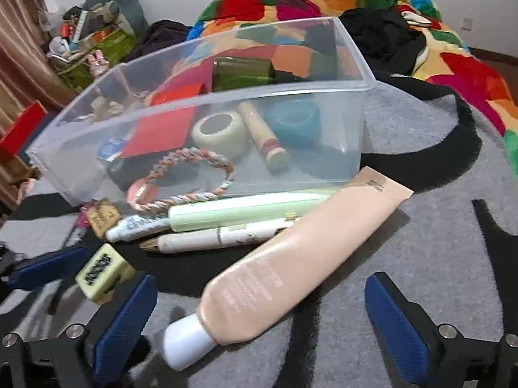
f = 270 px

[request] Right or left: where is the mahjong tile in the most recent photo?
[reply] Left.
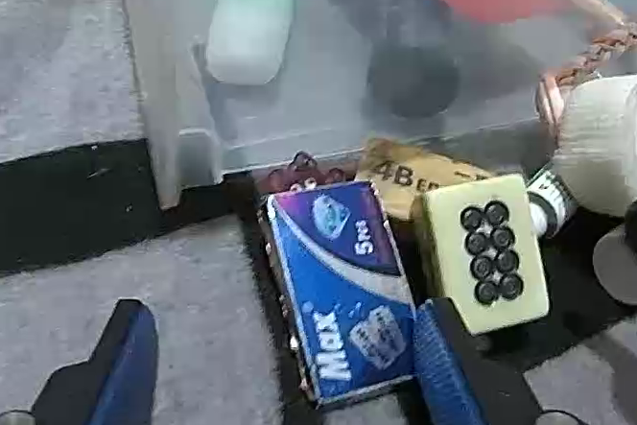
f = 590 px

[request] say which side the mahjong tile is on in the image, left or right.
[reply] Right.
